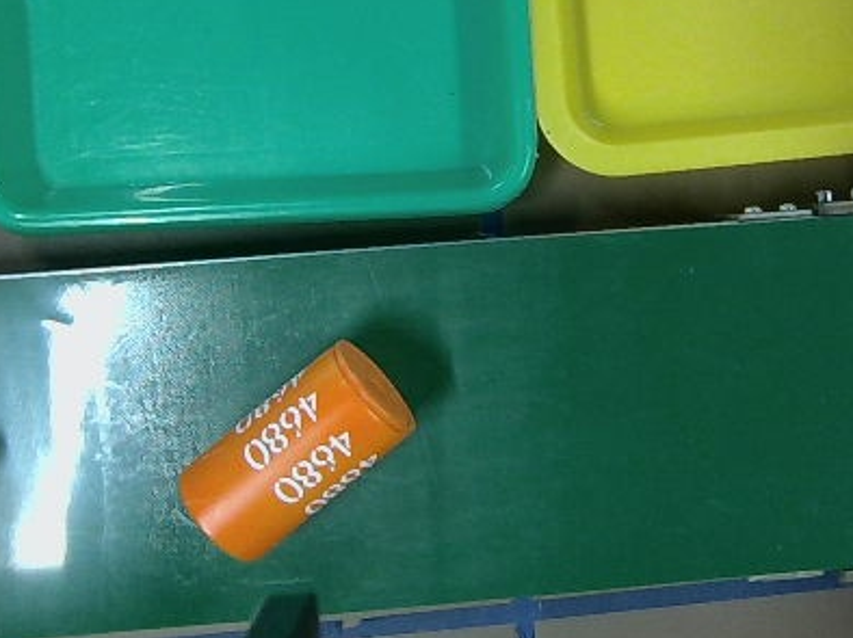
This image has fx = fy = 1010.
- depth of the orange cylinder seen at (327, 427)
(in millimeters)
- approx. 379 mm
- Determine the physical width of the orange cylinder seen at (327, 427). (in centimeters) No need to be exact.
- approx. 5 cm
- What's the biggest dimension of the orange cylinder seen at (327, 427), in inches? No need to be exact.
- approx. 4 in
